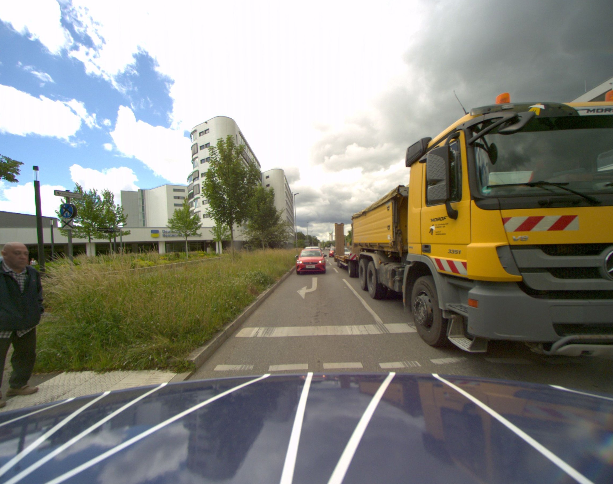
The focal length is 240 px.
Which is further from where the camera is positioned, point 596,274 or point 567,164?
point 567,164

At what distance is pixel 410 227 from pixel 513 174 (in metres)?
2.13

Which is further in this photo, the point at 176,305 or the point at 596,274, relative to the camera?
the point at 176,305

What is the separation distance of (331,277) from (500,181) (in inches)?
378

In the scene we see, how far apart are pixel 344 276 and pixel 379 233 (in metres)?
7.77

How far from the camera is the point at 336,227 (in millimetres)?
20643

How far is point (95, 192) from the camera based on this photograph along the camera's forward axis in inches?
801

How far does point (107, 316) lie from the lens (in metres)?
3.58

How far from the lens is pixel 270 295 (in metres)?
8.08

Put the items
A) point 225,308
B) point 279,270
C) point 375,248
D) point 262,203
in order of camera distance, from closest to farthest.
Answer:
point 225,308 < point 375,248 < point 279,270 < point 262,203

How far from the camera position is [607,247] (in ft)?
7.77

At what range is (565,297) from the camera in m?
2.39

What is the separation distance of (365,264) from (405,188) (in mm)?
4412

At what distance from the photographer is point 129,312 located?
13.0 ft

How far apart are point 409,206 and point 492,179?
5.23ft

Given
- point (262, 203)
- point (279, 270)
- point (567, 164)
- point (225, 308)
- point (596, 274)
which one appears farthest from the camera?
point (262, 203)

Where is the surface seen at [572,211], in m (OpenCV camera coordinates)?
(2.74, -0.32, 2.47)

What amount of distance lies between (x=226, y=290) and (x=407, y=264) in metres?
4.08

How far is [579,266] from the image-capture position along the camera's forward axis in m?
2.39

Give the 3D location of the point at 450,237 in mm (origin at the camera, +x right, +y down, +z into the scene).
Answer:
(1668, -50, 2796)

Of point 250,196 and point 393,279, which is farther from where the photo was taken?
point 250,196

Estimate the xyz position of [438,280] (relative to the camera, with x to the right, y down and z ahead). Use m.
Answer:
(1.71, 0.49, 3.09)

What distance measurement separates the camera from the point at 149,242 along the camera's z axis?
49.9 m
